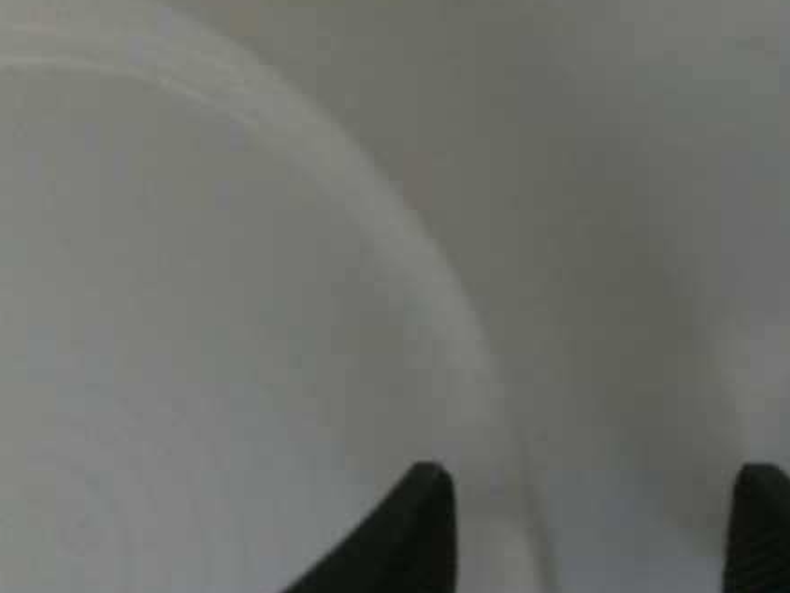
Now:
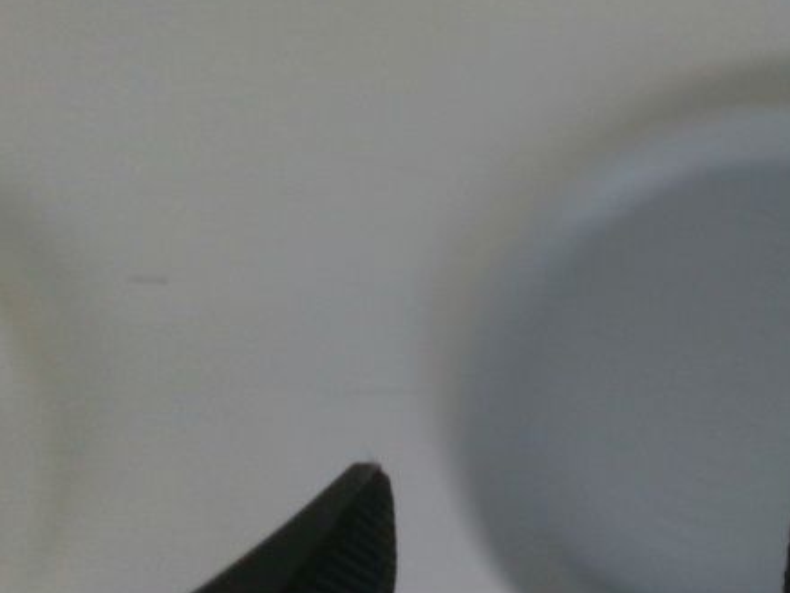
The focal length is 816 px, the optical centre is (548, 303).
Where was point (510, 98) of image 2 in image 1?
out of view
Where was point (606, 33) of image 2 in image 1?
out of view
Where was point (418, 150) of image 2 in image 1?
out of view
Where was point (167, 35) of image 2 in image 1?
out of view
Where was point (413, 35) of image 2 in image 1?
out of view
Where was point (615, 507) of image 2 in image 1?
out of view
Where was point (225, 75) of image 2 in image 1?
out of view
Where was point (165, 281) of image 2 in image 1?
out of view
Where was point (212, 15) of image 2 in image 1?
out of view
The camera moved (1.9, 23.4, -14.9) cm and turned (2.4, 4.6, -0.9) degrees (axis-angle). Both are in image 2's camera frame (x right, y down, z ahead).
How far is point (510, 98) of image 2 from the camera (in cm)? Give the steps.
In image 1: out of view, so can't triangulate
Depth ≈ 27.8 cm
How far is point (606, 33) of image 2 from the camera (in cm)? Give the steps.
In image 1: out of view, so can't triangulate
Depth ≈ 27.3 cm
